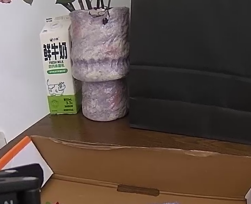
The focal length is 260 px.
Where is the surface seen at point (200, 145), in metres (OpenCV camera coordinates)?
(0.138, 0.077, 0.450)

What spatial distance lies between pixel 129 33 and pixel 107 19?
0.160 feet

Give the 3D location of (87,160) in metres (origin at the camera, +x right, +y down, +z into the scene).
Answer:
(-0.054, 0.080, 0.346)

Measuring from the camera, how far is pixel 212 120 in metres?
0.46

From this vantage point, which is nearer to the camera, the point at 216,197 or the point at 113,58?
the point at 216,197

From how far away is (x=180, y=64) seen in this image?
1.490 ft

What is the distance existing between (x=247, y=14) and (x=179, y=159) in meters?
0.27

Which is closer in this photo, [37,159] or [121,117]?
[37,159]

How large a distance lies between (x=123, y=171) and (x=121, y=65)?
0.25 m

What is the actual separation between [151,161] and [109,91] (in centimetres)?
25.5

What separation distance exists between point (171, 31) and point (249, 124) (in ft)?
0.72

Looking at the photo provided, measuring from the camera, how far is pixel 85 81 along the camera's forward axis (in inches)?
20.59

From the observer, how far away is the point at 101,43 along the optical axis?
49.0 centimetres

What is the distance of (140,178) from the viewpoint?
0.33 meters

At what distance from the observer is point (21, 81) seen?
771mm

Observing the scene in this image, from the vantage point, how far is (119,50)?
506 millimetres

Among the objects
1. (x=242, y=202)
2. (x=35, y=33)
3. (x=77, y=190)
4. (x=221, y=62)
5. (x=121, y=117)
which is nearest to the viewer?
(x=242, y=202)

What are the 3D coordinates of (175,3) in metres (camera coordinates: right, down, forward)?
(0.084, -0.178, 0.426)

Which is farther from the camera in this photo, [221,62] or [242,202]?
[221,62]

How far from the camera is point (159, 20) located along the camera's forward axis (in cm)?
44.5

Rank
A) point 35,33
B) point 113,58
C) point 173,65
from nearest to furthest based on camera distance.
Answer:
point 173,65
point 113,58
point 35,33

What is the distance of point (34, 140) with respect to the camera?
0.36 metres

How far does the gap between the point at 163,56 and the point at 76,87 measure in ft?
0.76
